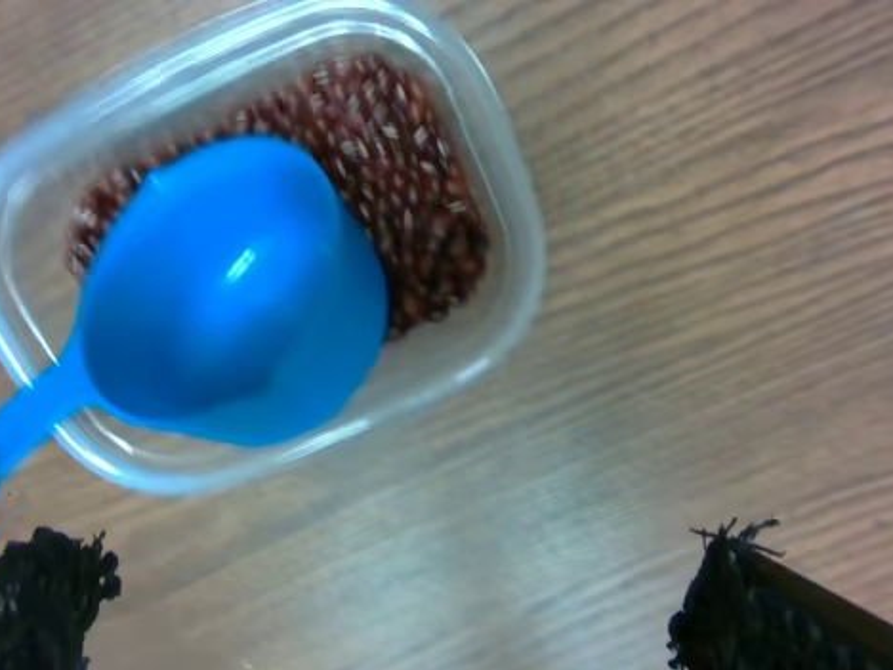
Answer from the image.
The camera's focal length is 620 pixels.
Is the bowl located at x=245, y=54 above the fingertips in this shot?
yes

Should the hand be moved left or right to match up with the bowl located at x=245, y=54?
left

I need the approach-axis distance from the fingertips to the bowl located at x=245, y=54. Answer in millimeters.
roughly 108 mm

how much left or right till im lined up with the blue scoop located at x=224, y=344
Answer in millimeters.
57 mm left

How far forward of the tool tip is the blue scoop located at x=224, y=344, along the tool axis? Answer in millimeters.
roughly 107 mm

